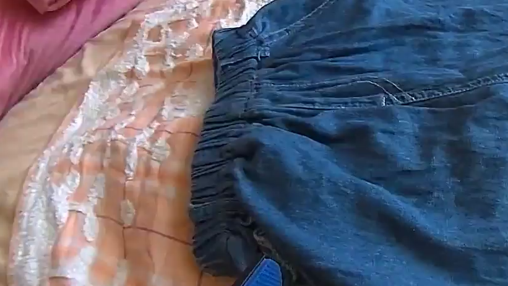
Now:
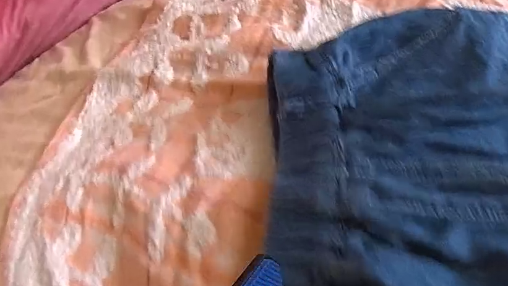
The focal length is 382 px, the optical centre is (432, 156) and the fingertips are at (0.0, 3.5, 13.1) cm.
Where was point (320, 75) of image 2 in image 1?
[245, 40]
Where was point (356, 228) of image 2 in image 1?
[254, 122]
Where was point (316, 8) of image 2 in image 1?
[253, 3]
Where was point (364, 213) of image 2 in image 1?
[261, 111]
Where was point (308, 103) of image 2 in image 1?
[237, 59]
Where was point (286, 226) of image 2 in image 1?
[211, 130]
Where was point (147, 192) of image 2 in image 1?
[127, 136]
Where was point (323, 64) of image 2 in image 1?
[248, 33]
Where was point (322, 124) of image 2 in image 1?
[244, 69]
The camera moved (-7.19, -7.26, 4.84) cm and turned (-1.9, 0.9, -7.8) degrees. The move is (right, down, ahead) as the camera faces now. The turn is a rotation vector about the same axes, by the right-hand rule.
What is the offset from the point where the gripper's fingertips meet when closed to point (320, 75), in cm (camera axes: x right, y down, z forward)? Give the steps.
In image 1: (245, 40)
Lens distortion: too large to triangulate
Estimated depth ≈ 21.3 cm
Right of the camera ≈ -6.5 cm
Down from the camera ≈ -4.7 cm
From the fingertips = (right, down, depth) − fingertips = (-6.5, -4.7, 21.3) − (0.0, 3.5, 13.1) = (-6.5, -8.2, 8.2) cm
Between the fingers? no
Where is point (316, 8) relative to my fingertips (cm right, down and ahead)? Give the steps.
In image 1: (253, 3)
Lens distortion: too large to triangulate
Estimated depth ≈ 28.2 cm
Right of the camera ≈ -9.3 cm
Down from the camera ≈ -11.9 cm
From the fingertips = (right, down, depth) − fingertips = (-9.3, -11.9, 28.2) − (0.0, 3.5, 13.1) = (-9.3, -15.4, 15.1) cm
Between the fingers? no
